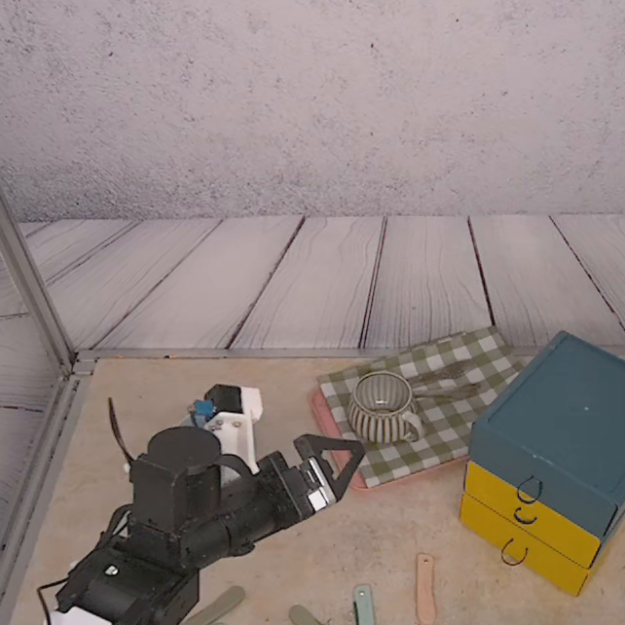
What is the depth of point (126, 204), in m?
1.06
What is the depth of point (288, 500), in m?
0.64
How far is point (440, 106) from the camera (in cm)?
95.6
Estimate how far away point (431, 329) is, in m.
1.24
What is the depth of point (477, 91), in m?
0.94
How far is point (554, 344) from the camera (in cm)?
93.7
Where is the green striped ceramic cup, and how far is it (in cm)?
(380, 412), 106.1 cm
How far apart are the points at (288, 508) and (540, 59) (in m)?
0.65
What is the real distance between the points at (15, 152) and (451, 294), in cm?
66.3
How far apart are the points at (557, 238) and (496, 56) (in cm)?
29.7
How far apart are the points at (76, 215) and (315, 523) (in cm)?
56.8
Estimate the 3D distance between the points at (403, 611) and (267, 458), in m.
0.39
